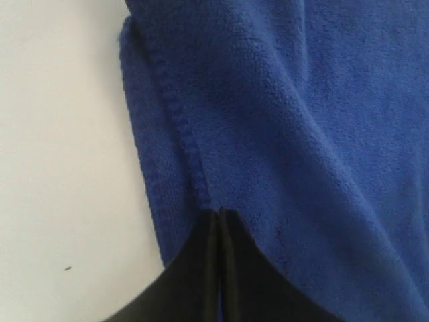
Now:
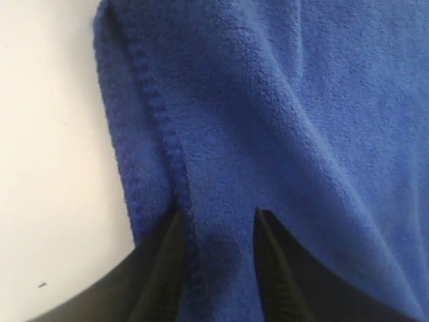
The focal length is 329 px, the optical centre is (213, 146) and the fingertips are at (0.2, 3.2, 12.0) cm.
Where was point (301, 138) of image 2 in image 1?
[306, 137]
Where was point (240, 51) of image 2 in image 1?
[249, 59]
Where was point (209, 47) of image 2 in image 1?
[221, 55]
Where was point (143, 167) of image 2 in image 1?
[163, 164]
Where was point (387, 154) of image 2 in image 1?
[390, 154]
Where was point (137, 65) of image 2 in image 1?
[158, 73]
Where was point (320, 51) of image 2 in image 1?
[325, 56]
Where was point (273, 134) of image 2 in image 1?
[281, 133]
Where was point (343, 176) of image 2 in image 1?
[347, 174]
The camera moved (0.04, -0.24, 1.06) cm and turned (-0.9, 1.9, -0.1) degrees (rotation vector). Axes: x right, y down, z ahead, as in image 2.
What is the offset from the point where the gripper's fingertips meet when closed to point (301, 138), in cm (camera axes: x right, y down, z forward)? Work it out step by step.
Match in image 1: (306, 137)
Lens distortion: small
Without the rotation = (306, 137) rotated by (0.9, -1.9, 0.1) degrees = (294, 132)
Disparity in x = 294 - 301 = -7 px, too small to triangulate
Estimated depth ≈ 11.5 cm
Right of the camera = (x - centre x) * depth / focal length = (301 - 213) * 11.5 / 329 = 3.1 cm
Down from the camera = (y - centre y) * depth / focal length = (138 - 146) * 11.5 / 329 = -0.3 cm
Offset = (right, down, depth) - fingertips = (3.1, -0.3, 11.5) - (0.2, 3.2, 12.0) = (2.9, -3.5, -0.5) cm
If I closed now, would that point be between the fingertips? no
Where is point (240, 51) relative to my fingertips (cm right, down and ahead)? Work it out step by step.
Match in image 1: (249, 59)
Lens distortion: small
Without the rotation = (249, 59) rotated by (0.9, -1.9, 0.1) degrees = (238, 54)
Disparity in y = 54 - 51 = 3 px, too small to triangulate
Estimated depth ≈ 10.2 cm
Right of the camera = (x - centre x) * depth / focal length = (240 - 213) * 10.2 / 329 = 0.8 cm
Down from the camera = (y - centre y) * depth / focal length = (51 - 146) * 10.2 / 329 = -2.9 cm
Offset = (right, down, depth) - fingertips = (0.8, -2.9, 10.2) - (0.2, 3.2, 12.0) = (0.6, -6.1, -1.8) cm
If I closed now, would that point be between the fingertips? no
